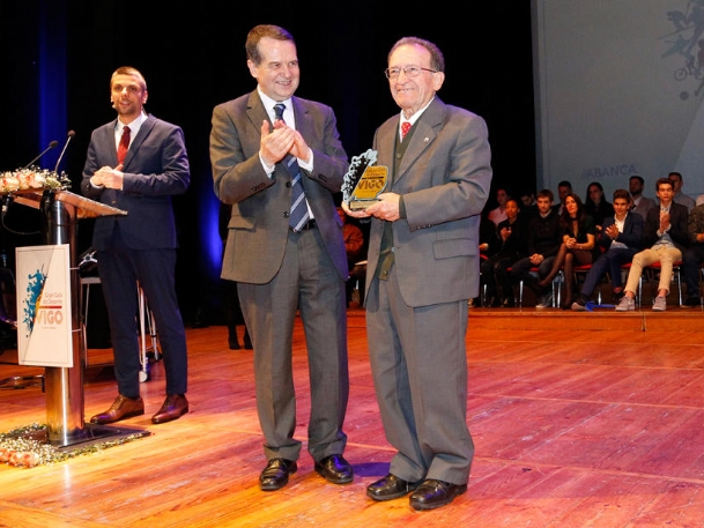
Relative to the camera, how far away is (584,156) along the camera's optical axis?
957cm

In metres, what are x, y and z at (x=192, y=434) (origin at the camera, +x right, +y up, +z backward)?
(-0.70, -0.75, -3.44)

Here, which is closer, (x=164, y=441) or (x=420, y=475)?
(x=420, y=475)

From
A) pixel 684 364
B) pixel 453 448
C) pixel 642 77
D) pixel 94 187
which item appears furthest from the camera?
pixel 642 77

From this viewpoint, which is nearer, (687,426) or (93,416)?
(687,426)

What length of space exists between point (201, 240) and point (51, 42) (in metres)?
2.69

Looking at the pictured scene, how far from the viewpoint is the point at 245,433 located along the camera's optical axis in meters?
3.41

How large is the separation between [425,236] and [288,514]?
92cm

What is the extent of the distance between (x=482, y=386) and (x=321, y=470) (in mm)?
1931

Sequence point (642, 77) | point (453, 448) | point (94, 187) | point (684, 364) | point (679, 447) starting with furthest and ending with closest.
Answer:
point (642, 77) > point (684, 364) > point (94, 187) > point (679, 447) > point (453, 448)

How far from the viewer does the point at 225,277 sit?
268cm

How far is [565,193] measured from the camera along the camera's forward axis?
29.0ft

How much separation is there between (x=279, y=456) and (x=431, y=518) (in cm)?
65

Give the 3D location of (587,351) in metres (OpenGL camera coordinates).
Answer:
(1.75, -0.65, -5.73)

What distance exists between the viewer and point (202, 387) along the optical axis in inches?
186

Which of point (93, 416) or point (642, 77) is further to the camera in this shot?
point (642, 77)

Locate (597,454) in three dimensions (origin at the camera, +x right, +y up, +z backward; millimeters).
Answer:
(893, -696, -2810)

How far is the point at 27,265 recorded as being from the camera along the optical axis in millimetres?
3409

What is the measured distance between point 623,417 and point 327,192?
1.73 m

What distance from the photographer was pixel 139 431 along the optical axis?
344cm

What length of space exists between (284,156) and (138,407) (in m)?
1.89

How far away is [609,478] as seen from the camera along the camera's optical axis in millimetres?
2499

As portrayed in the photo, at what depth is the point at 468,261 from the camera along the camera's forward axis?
238 cm
